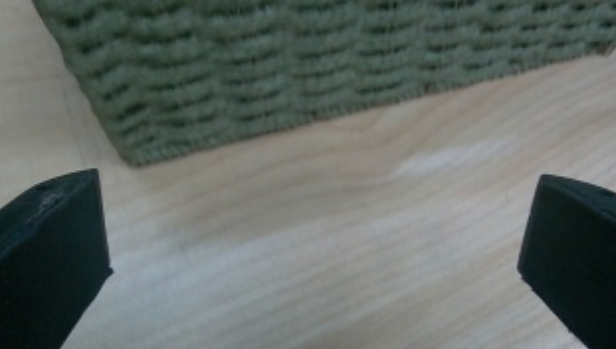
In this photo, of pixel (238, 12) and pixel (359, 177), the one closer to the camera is pixel (238, 12).
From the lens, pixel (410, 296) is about 162 mm away.
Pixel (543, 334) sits 158 mm from the camera.
